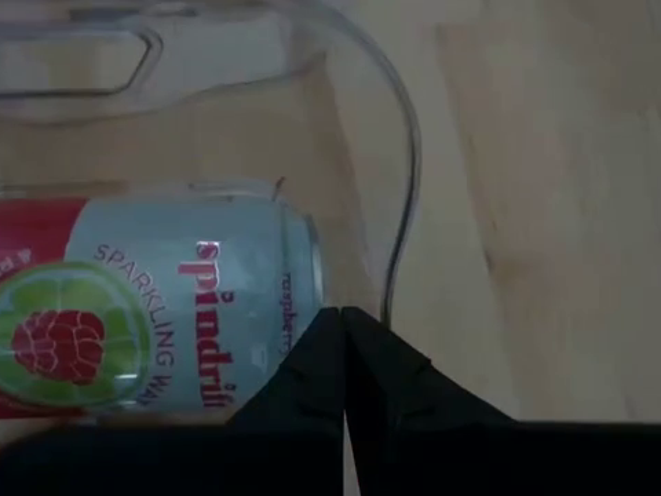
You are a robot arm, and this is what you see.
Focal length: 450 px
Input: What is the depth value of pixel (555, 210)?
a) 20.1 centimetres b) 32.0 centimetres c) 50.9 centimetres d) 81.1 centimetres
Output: a)
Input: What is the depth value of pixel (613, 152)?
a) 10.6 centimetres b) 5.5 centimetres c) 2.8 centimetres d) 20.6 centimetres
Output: d)
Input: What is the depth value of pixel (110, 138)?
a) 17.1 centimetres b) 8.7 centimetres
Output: a)
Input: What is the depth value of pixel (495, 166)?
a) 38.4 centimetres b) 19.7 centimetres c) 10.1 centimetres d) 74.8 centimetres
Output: b)
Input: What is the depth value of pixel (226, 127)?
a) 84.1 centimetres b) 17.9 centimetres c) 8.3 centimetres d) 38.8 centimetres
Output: b)
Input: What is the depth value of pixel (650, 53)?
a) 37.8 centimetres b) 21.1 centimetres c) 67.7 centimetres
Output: b)
